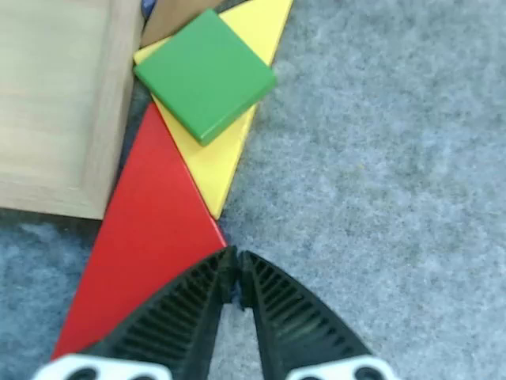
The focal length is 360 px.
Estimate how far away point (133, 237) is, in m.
0.119
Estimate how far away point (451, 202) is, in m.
0.139
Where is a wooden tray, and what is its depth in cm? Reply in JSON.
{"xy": [67, 49], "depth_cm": 13.2}
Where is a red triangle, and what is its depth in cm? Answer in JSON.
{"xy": [159, 229], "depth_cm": 12.0}
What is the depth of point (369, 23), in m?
0.145
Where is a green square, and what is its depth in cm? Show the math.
Position in the image: (206, 75)
Endpoints: (172, 37), (241, 113)
Size in pixels = sqrt((241 - 172)**2 + (113 - 37)**2) = 103 px
Real size ~ 3.5 cm
Distance from the camera = focal length * real size / size in pixels = 360 * 3.5 / 103 = 12.2 cm
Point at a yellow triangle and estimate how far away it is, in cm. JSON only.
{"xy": [257, 20], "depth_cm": 13.5}
